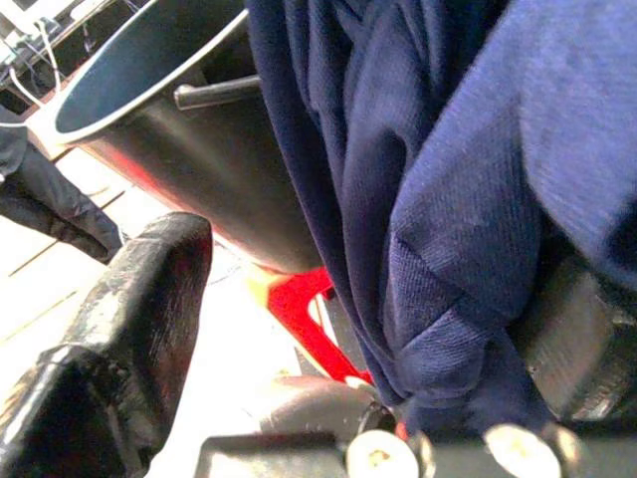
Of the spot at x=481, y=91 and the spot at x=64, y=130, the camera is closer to the spot at x=481, y=91.
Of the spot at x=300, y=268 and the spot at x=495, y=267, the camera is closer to the spot at x=495, y=267.
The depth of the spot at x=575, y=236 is 5.1cm.
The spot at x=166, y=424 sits 6.6cm from the camera.
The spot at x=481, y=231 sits 6.2cm from the camera.
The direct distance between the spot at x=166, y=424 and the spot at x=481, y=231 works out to 5.9cm.
